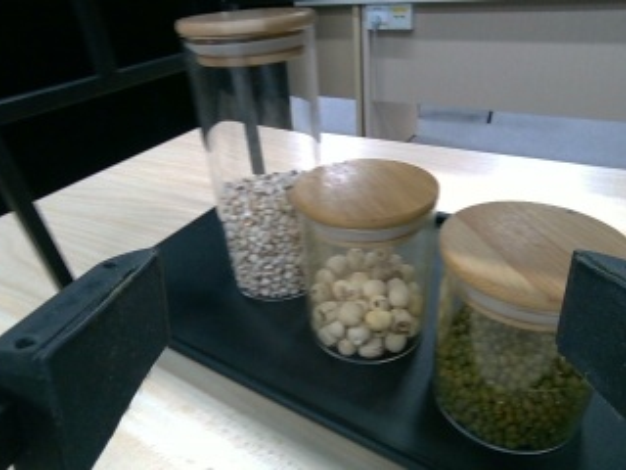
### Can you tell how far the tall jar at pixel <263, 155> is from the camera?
It's roughly 0.239 m from the lens.

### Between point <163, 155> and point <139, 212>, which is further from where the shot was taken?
Point <163, 155>, I'd say.

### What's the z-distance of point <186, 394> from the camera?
It's roughly 0.241 m from the lens.

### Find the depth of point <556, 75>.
Around 1.572 m.

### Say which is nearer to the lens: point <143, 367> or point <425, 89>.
Point <143, 367>.

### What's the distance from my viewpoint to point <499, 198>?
Around 0.404 m.

